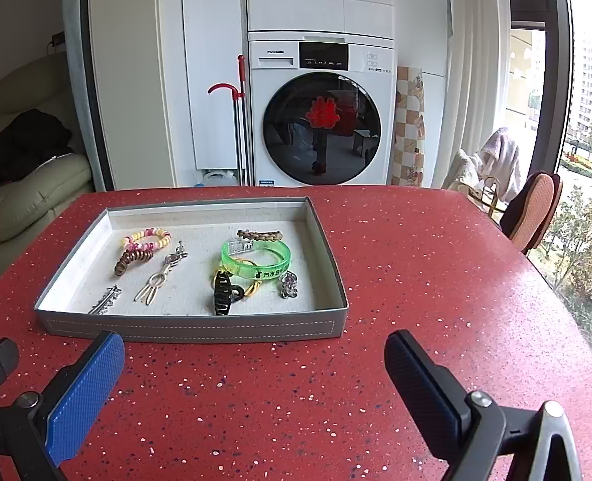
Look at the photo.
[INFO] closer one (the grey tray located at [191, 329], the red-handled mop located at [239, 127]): the grey tray
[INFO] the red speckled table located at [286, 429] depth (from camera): 18.9cm
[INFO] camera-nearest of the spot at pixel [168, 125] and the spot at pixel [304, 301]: the spot at pixel [304, 301]
